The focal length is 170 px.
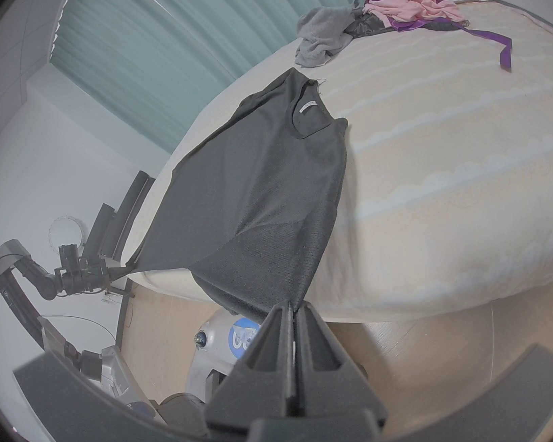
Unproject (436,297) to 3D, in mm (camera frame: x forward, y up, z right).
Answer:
(89, -56, 112)

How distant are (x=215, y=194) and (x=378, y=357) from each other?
1.839ft

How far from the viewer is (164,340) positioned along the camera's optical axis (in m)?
1.01

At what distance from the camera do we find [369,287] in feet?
0.38

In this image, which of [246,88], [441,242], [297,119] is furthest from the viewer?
[246,88]

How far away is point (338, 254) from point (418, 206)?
7.2 cm

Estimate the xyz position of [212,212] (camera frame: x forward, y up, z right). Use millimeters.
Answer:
(284, 14, -106)

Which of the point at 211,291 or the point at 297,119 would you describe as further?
the point at 297,119

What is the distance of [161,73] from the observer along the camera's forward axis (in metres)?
1.27

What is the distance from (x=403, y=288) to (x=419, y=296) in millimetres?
14

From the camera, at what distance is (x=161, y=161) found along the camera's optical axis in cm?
225.7

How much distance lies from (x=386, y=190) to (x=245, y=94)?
689mm

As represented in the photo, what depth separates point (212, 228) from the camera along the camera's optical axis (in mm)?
263

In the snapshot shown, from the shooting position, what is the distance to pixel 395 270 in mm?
106

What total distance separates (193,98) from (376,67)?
205.0cm

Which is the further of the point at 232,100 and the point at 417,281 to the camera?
the point at 232,100

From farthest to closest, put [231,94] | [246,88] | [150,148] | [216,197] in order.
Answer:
[150,148], [231,94], [246,88], [216,197]

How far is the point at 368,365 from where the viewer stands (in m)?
0.36

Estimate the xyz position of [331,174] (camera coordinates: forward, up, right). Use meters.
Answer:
(0.149, 0.042, 0.049)

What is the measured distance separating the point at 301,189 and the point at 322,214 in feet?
0.17

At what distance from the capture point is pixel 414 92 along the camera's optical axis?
0.461 feet

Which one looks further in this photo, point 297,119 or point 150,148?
point 150,148

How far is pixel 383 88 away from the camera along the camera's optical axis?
17.4cm
